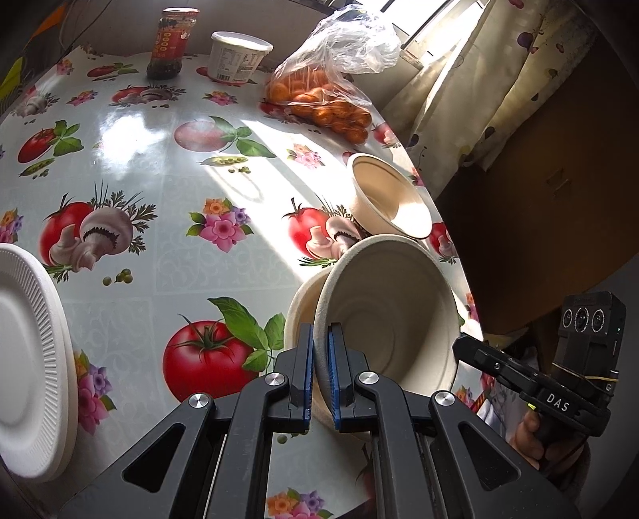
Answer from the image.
Is it the case that the surface at (437, 252) is closer to the camera than the surface at (159, 446)? Answer in JSON.
Answer:
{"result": false}
From where the camera stands, is the surface at (395, 367) or the surface at (498, 380) closer? Answer in JSON.
Answer:
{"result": "surface at (498, 380)"}
The surface at (187, 375) and the surface at (259, 306): which of them is farther from the lens? Answer in JSON.
Answer:
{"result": "surface at (259, 306)"}
Find the depth of the surface at (227, 302). (Unit: millimeters) Answer in JSON.
Answer:
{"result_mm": 176}
How far is it from the surface at (259, 306) over to the surface at (187, 375) (millimeters)? Answer in JSON.
Answer:
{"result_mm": 78}
Q: distance between the surface at (159, 446) and the surface at (227, 302) (millimeters)? Answer in JSON.
Answer:
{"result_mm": 136}
